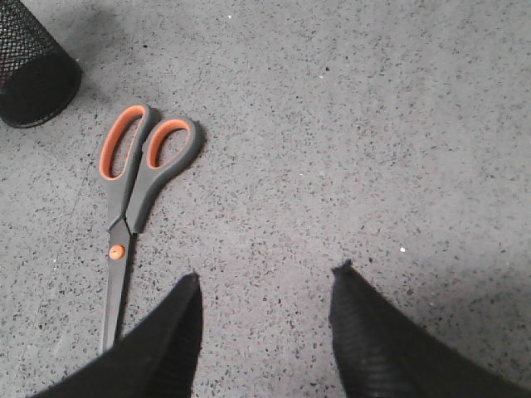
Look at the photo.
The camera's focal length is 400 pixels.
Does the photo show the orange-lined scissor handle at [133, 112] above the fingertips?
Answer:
Yes.
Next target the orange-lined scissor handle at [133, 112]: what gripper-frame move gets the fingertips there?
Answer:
0.104 m to the left, 0.015 m up and 0.228 m forward from the fingertips.
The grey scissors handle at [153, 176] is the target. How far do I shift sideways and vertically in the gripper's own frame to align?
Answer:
The alignment correction needed for the grey scissors handle at [153, 176] in the gripper's frame is 0.080 m to the left and 0.022 m down.
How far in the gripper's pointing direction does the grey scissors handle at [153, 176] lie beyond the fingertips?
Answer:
0.178 m in the pointing direction.
